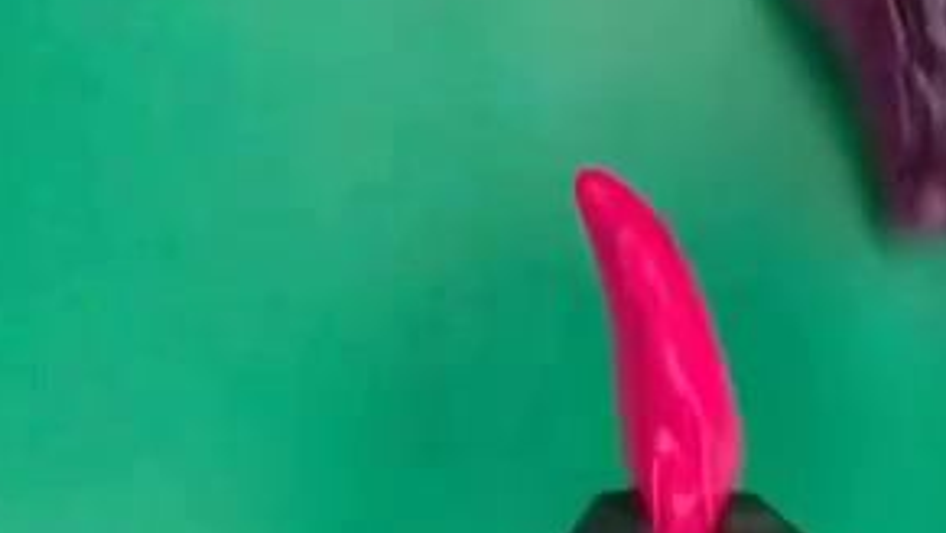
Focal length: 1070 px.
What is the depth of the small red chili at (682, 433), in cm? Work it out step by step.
Actual size ≈ 1.2 cm
Endpoints: (621, 442), (740, 425)
Size in pixels = √((740 − 621)² + (442 − 425)²) = 120 px
Distance = focal length × actual size / size in pixels = 1070 × 1.2 / 120 = 10.7 cm
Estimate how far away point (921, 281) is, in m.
0.128
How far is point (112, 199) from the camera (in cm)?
13.6
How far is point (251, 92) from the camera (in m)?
0.134
